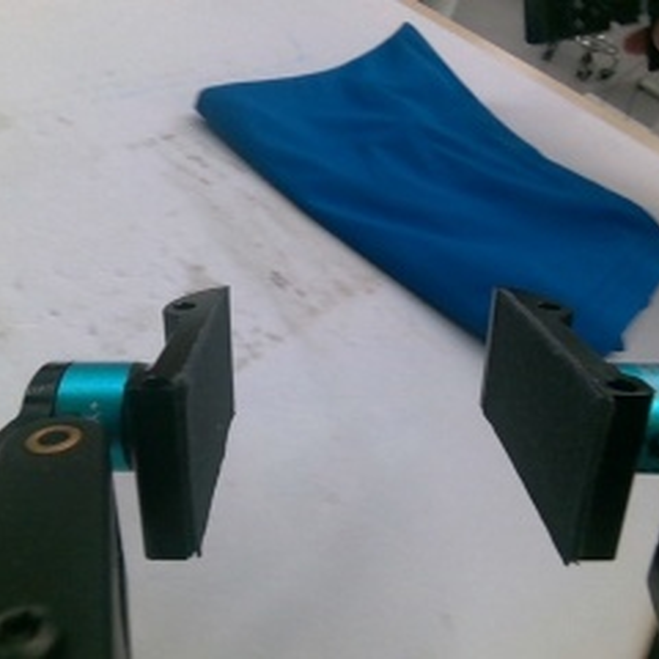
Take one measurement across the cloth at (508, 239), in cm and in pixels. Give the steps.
Physical size ≈ 21.8 cm
Endpoints: (305, 77), (621, 329)
Apparent size = √((621 - 305)² + (329 - 77)²) = 404 px
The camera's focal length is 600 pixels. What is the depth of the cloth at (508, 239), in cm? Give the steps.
Depth = focal length · physical size / apparent size = 600 · 21.8 / 404 = 32.4 cm
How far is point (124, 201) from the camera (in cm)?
24.1
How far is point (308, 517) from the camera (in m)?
0.169
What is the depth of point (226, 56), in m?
0.362
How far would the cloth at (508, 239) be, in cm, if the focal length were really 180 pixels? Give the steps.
Depth = focal length · physical size / apparent size = 180 · 21.8 / 404 = 9.7 cm
